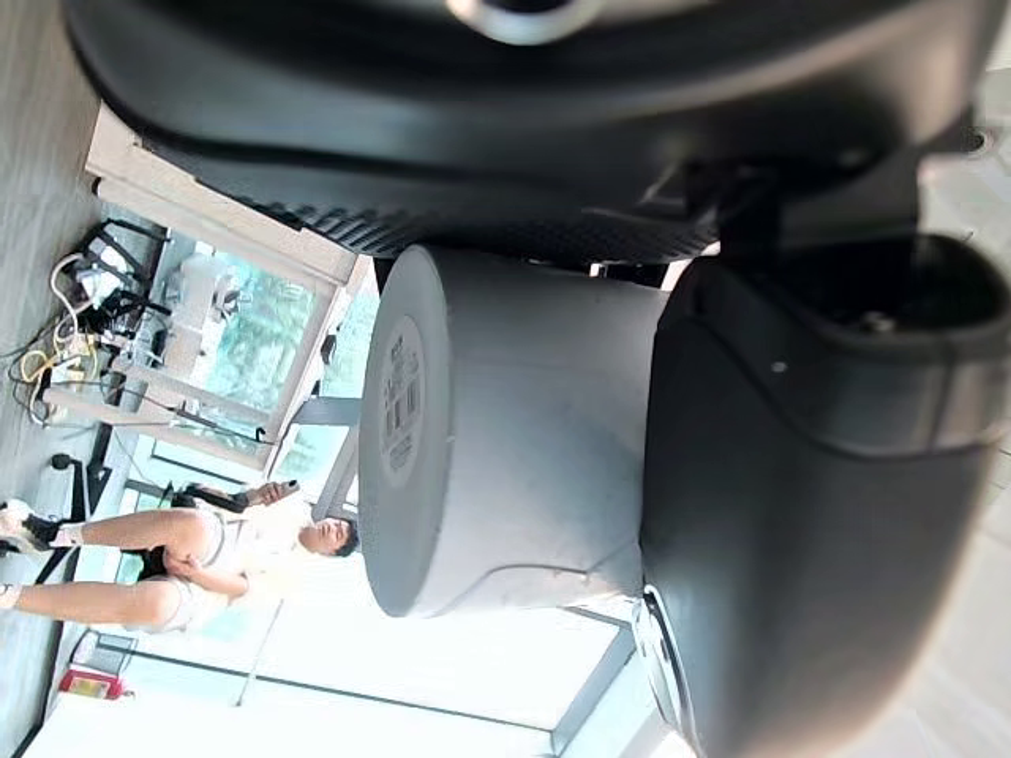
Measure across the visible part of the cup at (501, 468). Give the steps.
True size ~ 5.3 cm
Opposite edges: (487, 608), (522, 263)
Apparent size = sqrt((522 - 487)**2 + (608 - 263)**2) = 347 px
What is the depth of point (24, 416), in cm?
144.2
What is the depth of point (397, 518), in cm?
7.6
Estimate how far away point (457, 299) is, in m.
0.067
